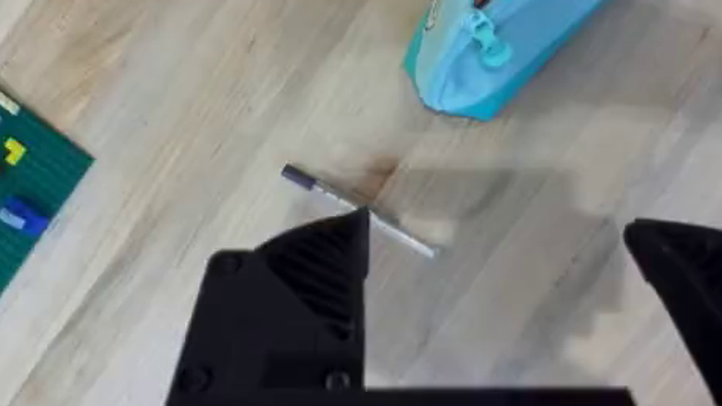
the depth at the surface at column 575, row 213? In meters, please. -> That's 0.400 meters.
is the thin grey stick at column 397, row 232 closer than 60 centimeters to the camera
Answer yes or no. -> yes
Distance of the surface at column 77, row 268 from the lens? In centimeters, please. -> 44.1 centimeters.
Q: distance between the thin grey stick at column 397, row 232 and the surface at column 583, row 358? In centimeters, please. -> Straight line: 15.3 centimeters.
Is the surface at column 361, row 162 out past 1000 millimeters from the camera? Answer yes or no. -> no
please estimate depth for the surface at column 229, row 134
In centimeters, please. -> It's roughly 43.3 centimeters from the lens.
